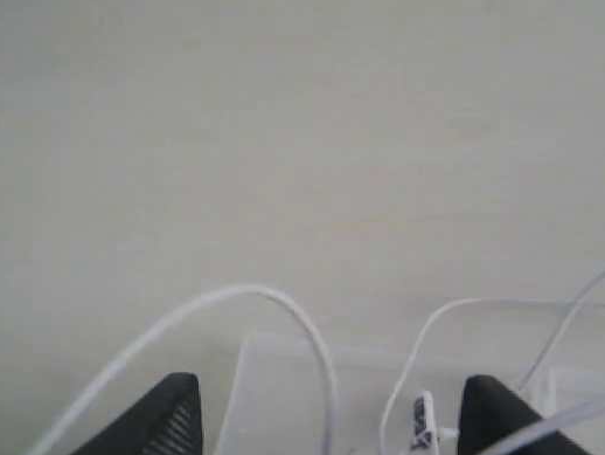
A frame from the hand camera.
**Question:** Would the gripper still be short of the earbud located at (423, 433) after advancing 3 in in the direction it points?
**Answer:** Nope.

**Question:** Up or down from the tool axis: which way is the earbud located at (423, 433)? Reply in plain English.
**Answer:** To aim directly at the earbud located at (423, 433), the end effector must shift, in its own frame, down.

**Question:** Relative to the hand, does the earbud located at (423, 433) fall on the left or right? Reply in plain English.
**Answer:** Horizontally, the earbud located at (423, 433) is offset from the gripper to the right.

